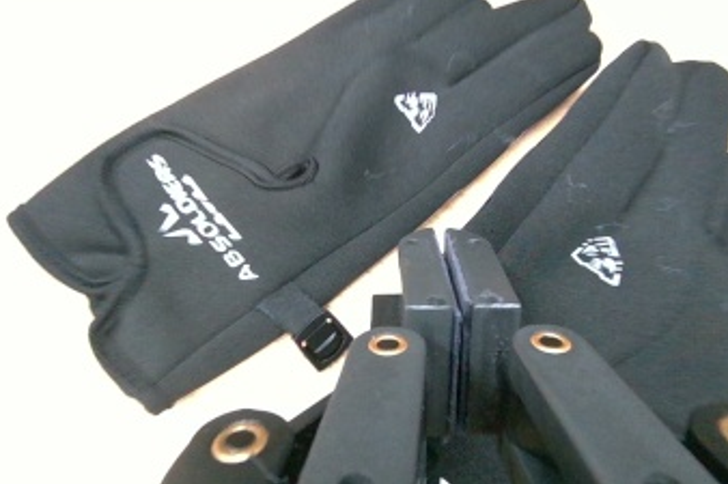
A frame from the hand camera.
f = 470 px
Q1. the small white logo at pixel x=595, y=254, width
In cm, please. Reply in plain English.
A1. From the image, the width of the small white logo at pixel x=595, y=254 is estimated at 1.2 centimetres.

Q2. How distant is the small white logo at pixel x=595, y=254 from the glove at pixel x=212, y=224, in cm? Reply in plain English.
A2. The actual distance between the glove at pixel x=212, y=224 and the small white logo at pixel x=595, y=254 is close to 11.1 centimetres.

